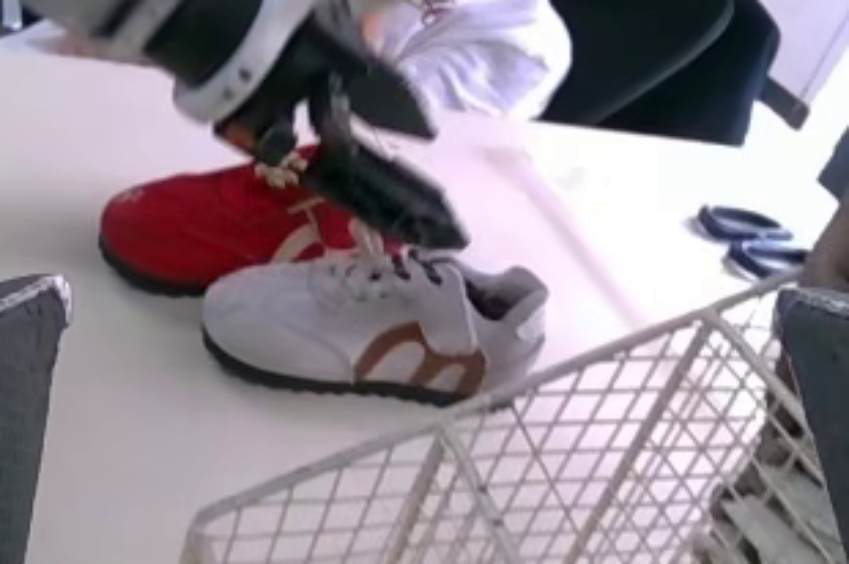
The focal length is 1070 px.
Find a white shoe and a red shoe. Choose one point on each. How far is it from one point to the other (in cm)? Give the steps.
White shoe: pixel (346, 324), depth ≈ 49.3 cm
Red shoe: pixel (176, 234), depth ≈ 52.8 cm
Difference in the image plane ≈ 9.4 cm
Depth difference = 52.8 − 49.3 = 3.5 cm
Total distance = √(difference in the image plane² + depth difference²) = √(9.4² + 3.5²) = 10.0 cm
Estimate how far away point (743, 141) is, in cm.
100.1
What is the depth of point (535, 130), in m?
0.860
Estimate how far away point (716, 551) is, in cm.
29.5
